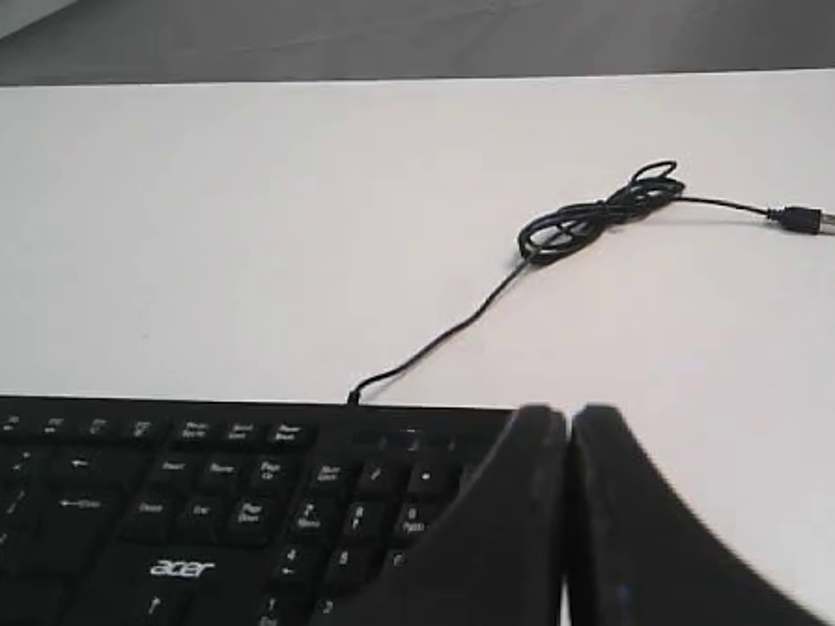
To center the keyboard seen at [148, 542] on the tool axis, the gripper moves 15 cm to the left and 14 cm down.
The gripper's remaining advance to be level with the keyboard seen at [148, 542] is 18 cm.
